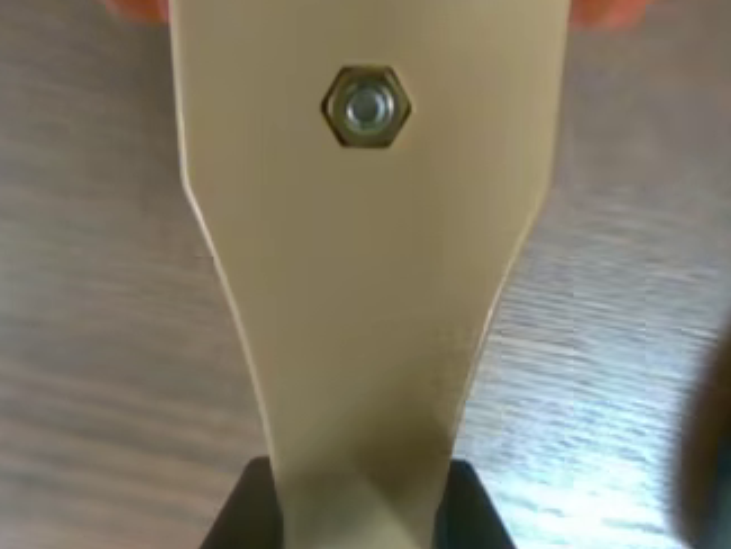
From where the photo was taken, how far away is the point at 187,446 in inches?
7.98

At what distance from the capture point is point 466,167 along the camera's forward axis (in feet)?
0.218

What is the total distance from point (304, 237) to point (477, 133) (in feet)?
0.062

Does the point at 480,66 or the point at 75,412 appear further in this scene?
the point at 75,412

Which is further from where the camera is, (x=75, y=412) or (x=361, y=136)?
(x=75, y=412)

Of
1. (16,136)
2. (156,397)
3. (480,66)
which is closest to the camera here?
(480,66)

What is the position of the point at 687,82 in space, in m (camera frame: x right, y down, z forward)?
(0.073, -0.044, 0.165)

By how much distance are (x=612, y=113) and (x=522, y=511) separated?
111 millimetres

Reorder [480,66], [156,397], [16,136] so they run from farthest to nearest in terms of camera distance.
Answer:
[156,397] > [16,136] > [480,66]

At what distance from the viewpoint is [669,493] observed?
8.04 inches

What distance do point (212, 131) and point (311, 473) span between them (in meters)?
0.038

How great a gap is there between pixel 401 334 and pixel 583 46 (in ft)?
0.379

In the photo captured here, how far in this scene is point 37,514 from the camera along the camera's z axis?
21.2 centimetres

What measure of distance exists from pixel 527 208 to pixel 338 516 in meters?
0.040

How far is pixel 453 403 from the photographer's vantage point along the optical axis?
0.254 ft

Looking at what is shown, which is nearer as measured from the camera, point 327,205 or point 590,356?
point 327,205

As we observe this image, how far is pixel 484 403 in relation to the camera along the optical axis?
0.195 m

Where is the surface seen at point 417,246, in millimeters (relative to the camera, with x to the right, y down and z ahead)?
(5, -3, 70)

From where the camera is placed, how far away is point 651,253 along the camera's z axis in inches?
7.06

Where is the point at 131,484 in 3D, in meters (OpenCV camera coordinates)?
(-0.066, 0.059, 0.208)

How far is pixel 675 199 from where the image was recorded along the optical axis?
0.174 meters

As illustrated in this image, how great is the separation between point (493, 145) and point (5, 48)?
144 millimetres

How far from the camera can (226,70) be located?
0.208ft
